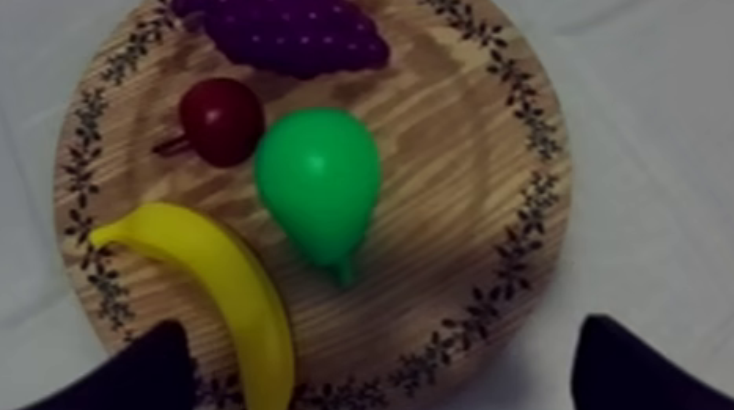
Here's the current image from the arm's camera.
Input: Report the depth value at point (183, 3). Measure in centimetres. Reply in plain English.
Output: From the lens, point (183, 3) is about 36.0 centimetres away.
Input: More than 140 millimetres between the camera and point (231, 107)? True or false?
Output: True.
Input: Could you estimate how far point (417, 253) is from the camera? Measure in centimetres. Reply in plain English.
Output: The camera sees point (417, 253) at a depth of 33.4 centimetres.
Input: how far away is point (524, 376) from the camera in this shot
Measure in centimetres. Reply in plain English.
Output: In this image, the depth of point (524, 376) is roughly 31.9 centimetres.
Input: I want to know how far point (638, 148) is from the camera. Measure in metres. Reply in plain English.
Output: In camera coordinates, point (638, 148) has a depth of 0.357 metres.
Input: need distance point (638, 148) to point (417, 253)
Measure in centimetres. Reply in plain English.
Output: Point (417, 253) lies at a distance from point (638, 148) of about 15.7 centimetres.
